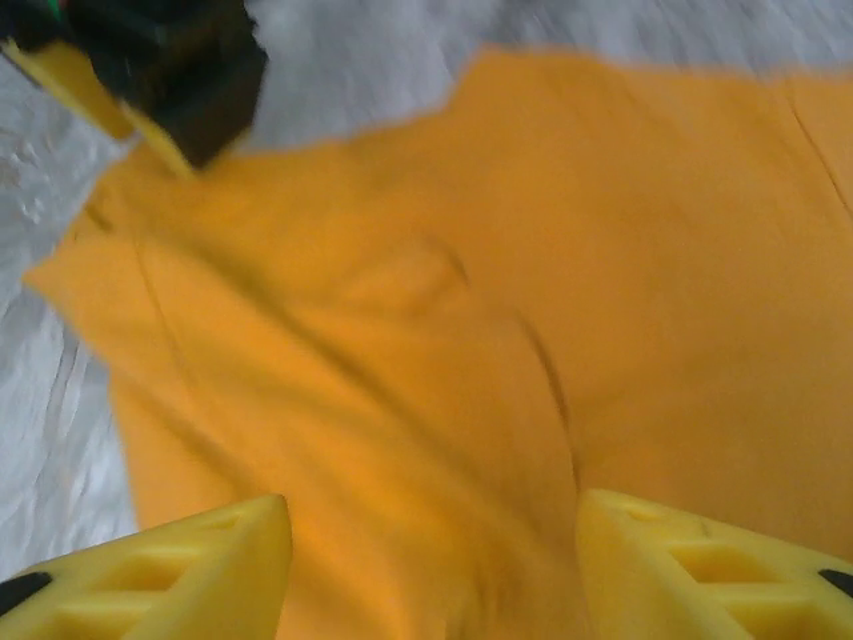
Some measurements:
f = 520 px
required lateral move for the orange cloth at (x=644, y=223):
Right.
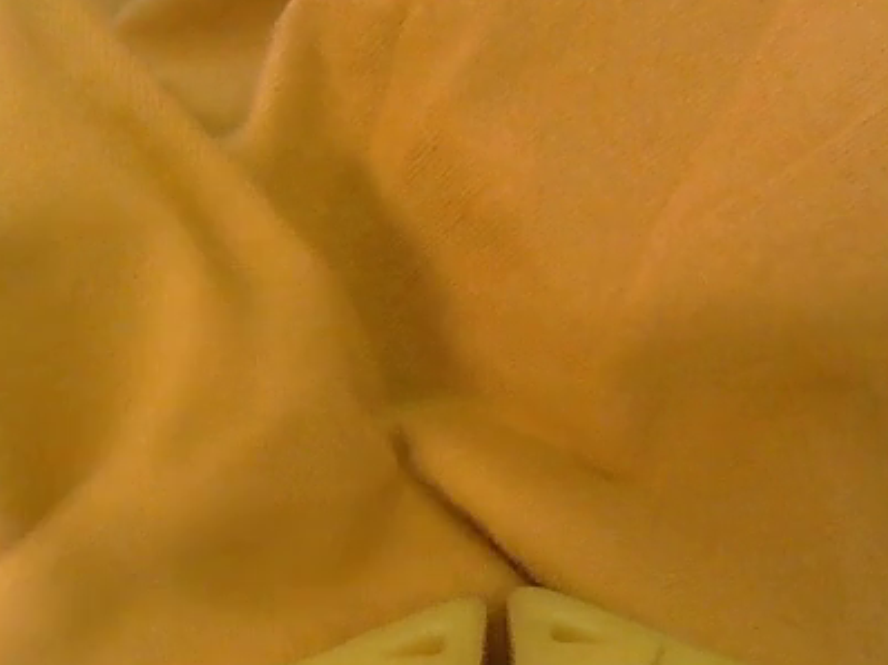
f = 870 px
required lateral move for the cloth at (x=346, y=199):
Left.
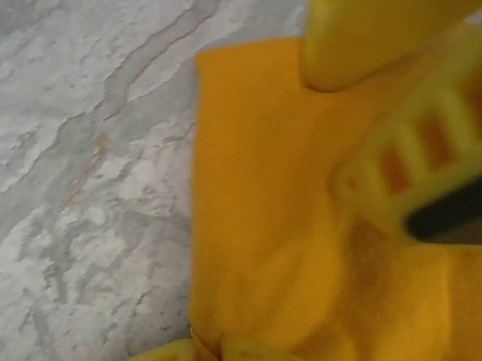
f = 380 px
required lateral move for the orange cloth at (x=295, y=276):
Right.
